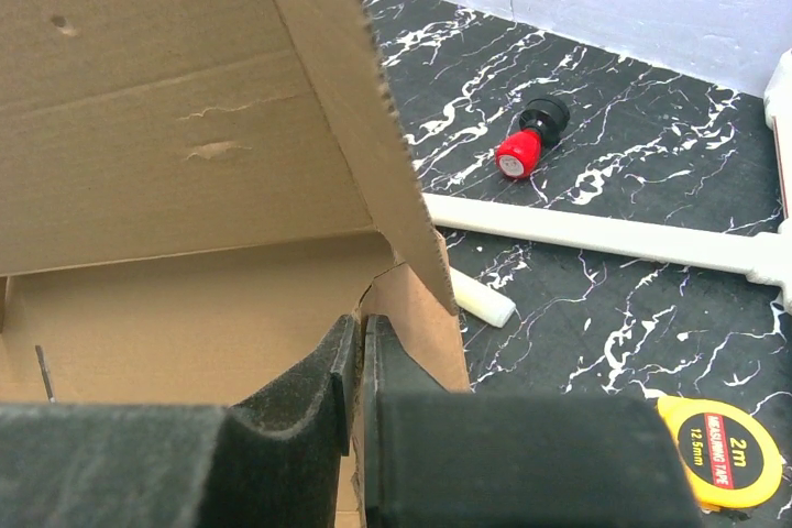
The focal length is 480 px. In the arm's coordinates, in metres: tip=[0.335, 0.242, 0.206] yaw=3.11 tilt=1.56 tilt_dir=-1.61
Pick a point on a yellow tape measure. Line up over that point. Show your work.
Yellow tape measure: at (719, 438)
Where the gripper would land: (433, 488)
Offset right in the picture ≈ 0.161 m
Offset up in the picture ≈ 0.008 m
Picture right, in the arm's axes = (cos(yaw), sin(yaw)) = (cos(3.11), sin(3.11)) = (-1.000, 0.032)
Picture up, in the arm's axes = (-sin(yaw), cos(yaw)) = (-0.032, -1.000)
Move = offset right × picture right + offset up × picture up = 0.161 × (-1.000, 0.032) + 0.008 × (-0.032, -1.000) = (-0.161, -0.003) m
Goal = tip + move = (0.335, 0.242) + (-0.161, -0.003) = (0.174, 0.239) m
Distance to move = √((-0.161)² + (-0.003)²) = 0.161 m
Lined up to begin with (within 0.02 m)? 0.161 ≥ 0.02, so no
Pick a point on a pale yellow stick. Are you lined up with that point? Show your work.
Pale yellow stick: at (480, 299)
Where the gripper would land: (433, 488)
Offset right in the picture ≈ 0.046 m
Offset up in the picture ≈ 0.123 m
Picture right, in the arm's axes = (cos(yaw), sin(yaw)) = (cos(3.11), sin(3.11)) = (-1.000, 0.032)
Picture up, in the arm's axes = (-sin(yaw), cos(yaw)) = (-0.032, -1.000)
Move = offset right × picture right + offset up × picture up = 0.046 × (-1.000, 0.032) + 0.123 × (-0.032, -1.000) = (-0.050, -0.122) m
Goal = tip + move = (0.335, 0.242) + (-0.050, -0.122) = (0.285, 0.120) m
Distance to move = √((-0.050)² + (-0.122)²) = 0.132 m
Lined up (within 0.02 m)? 0.132 ≥ 0.02, so no
